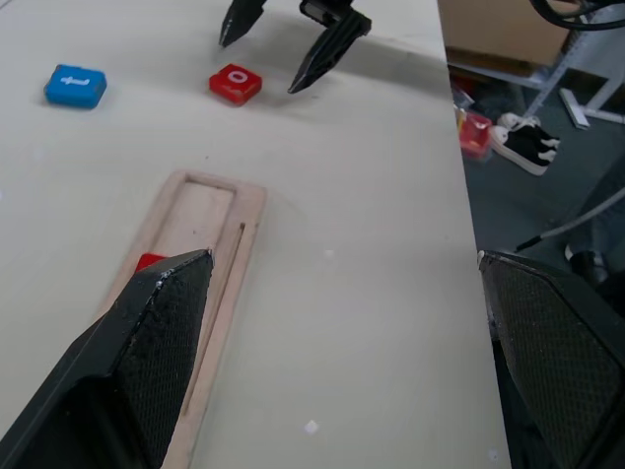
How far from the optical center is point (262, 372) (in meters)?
0.180

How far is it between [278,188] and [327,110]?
95mm

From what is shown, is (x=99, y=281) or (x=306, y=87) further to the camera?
(x=306, y=87)

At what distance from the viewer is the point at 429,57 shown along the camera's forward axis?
394 mm

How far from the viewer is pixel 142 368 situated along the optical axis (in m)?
0.065

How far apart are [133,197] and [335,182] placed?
0.412 ft

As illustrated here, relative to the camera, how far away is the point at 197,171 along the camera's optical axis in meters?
0.239

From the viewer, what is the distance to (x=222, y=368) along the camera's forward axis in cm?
17.8

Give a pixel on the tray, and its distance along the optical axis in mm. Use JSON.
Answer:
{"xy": [208, 210], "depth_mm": 226}

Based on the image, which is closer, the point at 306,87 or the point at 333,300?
the point at 333,300

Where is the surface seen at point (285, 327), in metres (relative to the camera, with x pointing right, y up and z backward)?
(-0.014, -0.047, -0.196)

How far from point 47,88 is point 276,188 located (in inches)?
6.50

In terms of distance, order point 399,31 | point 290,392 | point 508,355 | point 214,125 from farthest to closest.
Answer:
point 399,31 → point 214,125 → point 290,392 → point 508,355

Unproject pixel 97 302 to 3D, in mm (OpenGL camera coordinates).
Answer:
(-104, -33, -186)

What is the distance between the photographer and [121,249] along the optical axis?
0.670 ft

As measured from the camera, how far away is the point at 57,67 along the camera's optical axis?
0.263 metres

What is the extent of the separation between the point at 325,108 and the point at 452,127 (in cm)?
11.1

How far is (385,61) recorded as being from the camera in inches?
14.53
